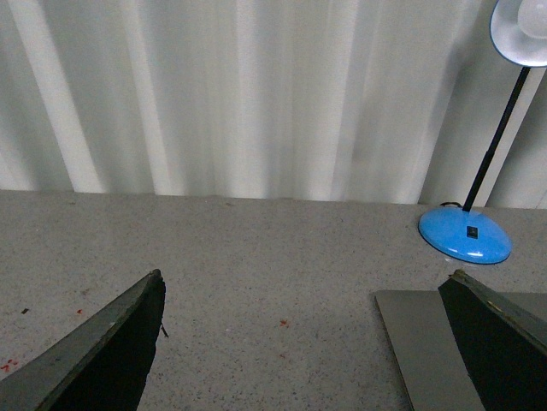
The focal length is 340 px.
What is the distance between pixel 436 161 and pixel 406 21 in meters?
0.245

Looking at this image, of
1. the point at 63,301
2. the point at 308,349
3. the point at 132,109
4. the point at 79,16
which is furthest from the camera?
the point at 132,109

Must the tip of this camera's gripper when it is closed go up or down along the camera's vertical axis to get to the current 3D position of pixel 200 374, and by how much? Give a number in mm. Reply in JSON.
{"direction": "down", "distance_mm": 140}

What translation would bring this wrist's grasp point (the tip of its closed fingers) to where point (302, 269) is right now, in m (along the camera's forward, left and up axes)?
(0.372, -0.031, -0.060)

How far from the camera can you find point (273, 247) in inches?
20.27

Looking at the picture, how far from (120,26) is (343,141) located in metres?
0.380

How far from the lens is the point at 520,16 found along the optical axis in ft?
1.246

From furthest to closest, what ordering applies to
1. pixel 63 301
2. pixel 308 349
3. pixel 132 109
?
1. pixel 132 109
2. pixel 63 301
3. pixel 308 349

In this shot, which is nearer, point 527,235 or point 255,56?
point 255,56

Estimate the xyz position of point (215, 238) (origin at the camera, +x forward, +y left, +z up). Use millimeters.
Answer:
(526, 88, -43)

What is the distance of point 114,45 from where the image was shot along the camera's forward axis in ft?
1.669

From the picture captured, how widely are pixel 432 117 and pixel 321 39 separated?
0.219 m

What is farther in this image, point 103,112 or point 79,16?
point 103,112

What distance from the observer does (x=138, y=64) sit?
1.655 feet

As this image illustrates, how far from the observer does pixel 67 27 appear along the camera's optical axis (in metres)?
0.492

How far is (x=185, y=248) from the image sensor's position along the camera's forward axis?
503 millimetres

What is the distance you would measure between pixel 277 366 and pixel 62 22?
0.545 metres

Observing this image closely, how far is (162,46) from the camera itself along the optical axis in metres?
0.501

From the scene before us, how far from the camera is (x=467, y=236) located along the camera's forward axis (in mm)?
513

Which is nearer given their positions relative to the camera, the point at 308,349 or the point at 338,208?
the point at 308,349

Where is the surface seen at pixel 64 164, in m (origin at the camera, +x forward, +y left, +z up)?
(0.624, 0.385, 0.084)

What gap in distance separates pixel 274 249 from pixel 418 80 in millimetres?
346

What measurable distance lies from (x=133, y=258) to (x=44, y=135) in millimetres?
313

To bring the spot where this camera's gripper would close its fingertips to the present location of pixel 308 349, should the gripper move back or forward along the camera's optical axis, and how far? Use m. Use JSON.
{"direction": "forward", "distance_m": 0.263}

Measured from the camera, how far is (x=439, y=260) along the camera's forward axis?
1.650 feet

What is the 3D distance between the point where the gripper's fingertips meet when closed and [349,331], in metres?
0.318

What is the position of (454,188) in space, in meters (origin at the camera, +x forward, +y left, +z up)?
(0.632, -0.338, 0.040)
